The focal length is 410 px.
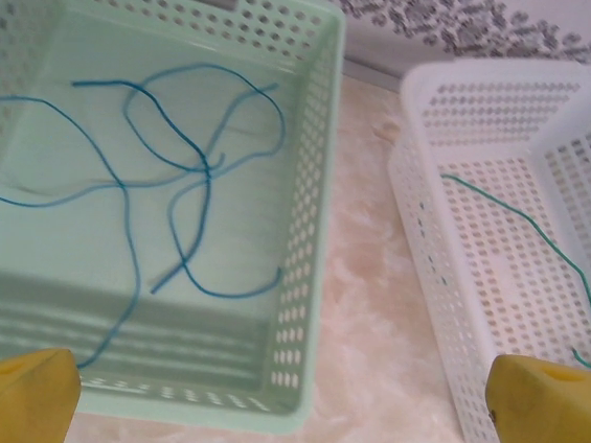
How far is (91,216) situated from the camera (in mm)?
318

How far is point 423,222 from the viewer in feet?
1.128

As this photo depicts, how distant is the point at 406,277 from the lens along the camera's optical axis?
38.5 centimetres

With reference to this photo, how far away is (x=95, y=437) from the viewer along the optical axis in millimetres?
275

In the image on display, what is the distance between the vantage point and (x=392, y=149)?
0.428 m

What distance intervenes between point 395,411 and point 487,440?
70 mm

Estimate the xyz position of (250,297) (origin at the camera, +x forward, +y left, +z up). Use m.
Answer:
(0.335, 0.037, -0.062)

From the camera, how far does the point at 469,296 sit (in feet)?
0.893

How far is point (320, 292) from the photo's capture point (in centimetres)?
26.9

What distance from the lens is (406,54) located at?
0.460 m

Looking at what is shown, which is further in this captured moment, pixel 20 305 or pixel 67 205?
pixel 67 205

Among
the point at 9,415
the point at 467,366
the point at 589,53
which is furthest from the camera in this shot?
the point at 589,53

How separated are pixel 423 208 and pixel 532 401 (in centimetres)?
26.9

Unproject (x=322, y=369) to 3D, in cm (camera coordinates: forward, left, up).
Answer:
(33.5, -2.2, -12.0)

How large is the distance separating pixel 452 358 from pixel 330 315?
0.104 metres

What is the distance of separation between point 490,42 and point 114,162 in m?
0.387

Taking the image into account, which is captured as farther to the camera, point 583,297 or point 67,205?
point 583,297

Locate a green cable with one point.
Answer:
[544, 237]
